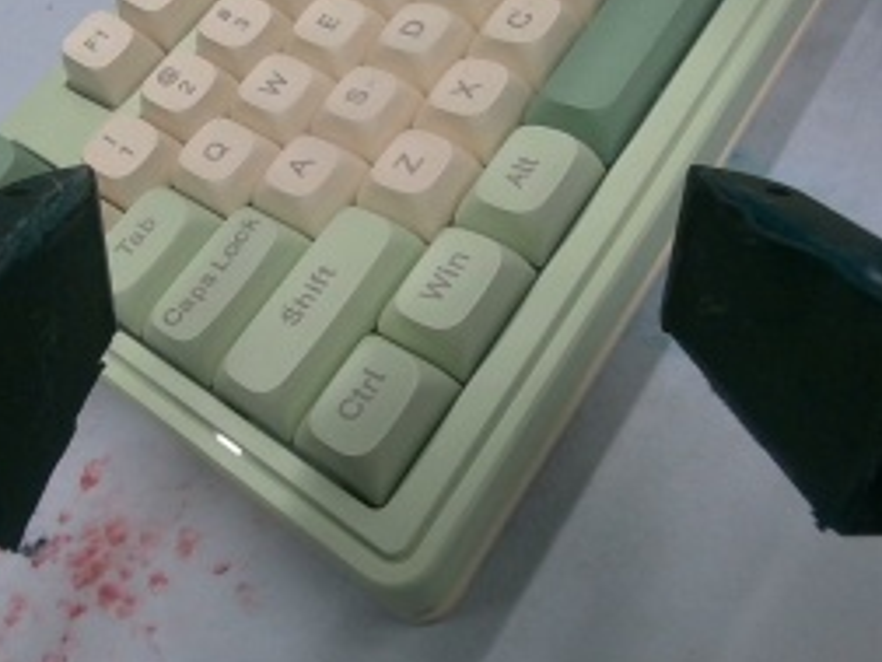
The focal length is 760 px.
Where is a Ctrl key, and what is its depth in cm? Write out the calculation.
Pixel: (379, 411)
Endpoints: (332, 479), (412, 359)
Span in the image = sqrt((412 - 332)^2 + (479 - 359)^2) = 144 px
Actual span ≈ 2.2 cm
Depth = focal length * actual span / span in the image = 760 * 2.2 / 144 = 11.6 cm
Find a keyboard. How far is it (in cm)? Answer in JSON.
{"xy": [393, 96], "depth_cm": 14.5}
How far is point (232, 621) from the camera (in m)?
0.13
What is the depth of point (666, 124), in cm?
13.3
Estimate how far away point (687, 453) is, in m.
0.12
